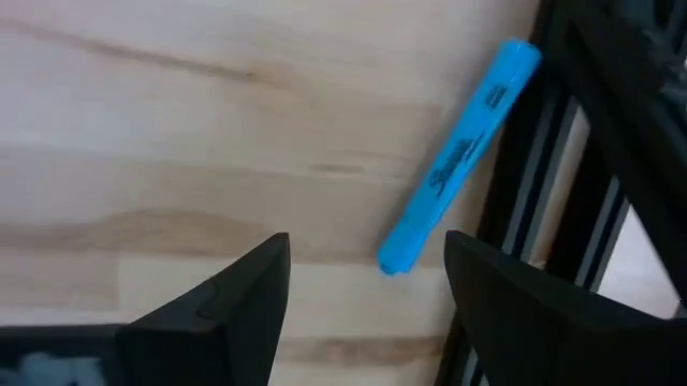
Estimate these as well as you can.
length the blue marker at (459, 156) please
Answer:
At its longest, the blue marker at (459, 156) measures roughly 11.9 cm.
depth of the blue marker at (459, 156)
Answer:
The distance between the lens and the blue marker at (459, 156) is 15.6 cm.
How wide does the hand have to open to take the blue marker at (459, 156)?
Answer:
The blue marker at (459, 156) has a width of 1.7 cm.
